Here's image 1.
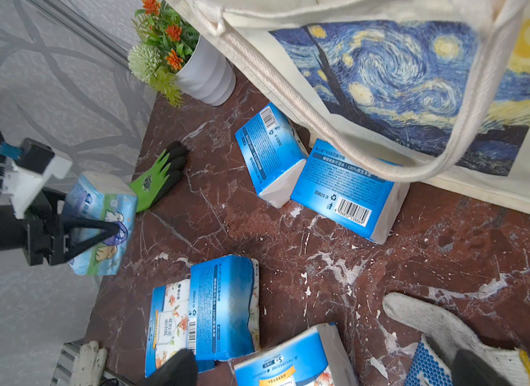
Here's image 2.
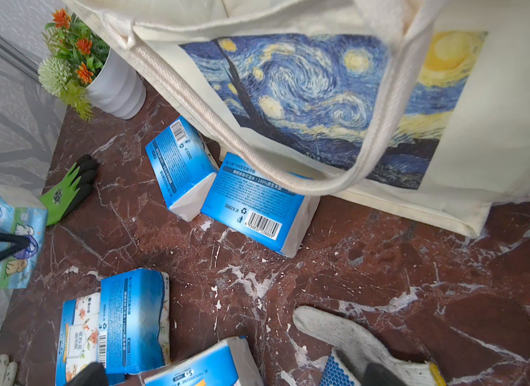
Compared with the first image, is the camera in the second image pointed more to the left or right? Right.
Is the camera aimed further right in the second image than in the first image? Yes.
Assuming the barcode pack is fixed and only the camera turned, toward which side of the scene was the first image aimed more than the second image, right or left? Left.
